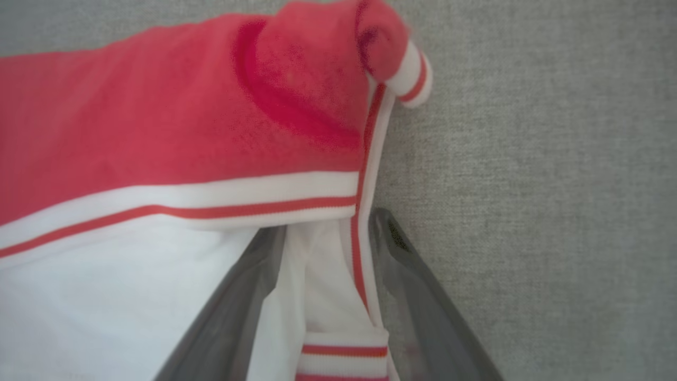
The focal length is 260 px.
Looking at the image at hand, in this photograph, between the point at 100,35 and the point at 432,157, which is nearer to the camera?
the point at 432,157

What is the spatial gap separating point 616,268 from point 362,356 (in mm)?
93

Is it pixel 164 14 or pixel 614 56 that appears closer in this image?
pixel 614 56

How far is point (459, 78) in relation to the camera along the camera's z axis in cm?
9.0

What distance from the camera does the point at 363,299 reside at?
9.8 cm

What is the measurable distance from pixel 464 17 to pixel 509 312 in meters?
0.106

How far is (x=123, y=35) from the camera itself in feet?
0.366

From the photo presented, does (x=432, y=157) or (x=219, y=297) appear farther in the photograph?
(x=432, y=157)

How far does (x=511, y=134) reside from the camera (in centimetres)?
8.8

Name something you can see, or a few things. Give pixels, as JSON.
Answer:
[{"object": "garment", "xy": [158, 122]}]

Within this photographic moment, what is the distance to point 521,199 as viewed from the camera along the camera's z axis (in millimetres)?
88

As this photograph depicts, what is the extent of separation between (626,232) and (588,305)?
2.8 cm

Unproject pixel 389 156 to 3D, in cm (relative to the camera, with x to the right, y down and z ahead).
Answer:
(1.8, -2.0, 9.5)

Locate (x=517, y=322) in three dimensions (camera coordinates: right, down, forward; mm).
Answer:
(64, 40, 91)

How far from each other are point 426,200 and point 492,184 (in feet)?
0.075

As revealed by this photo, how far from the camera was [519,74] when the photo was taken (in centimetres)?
8.7

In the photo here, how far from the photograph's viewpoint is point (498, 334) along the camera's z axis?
0.092 m

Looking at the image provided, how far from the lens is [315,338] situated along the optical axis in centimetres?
9.9
